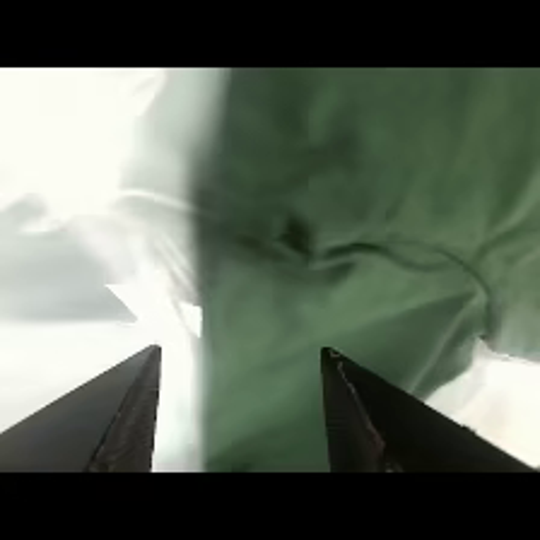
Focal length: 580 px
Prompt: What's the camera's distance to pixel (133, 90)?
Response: About 14.5 centimeters from the camera.

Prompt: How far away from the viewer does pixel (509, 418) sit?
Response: About 45.6 centimeters from the camera.

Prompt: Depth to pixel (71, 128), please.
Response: Pixel (71, 128) sits about 14.4 centimeters away.

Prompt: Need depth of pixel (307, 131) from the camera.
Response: Approximately 17.7 centimeters.

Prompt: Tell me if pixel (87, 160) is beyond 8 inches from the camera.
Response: no

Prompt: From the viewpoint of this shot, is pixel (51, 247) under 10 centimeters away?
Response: no

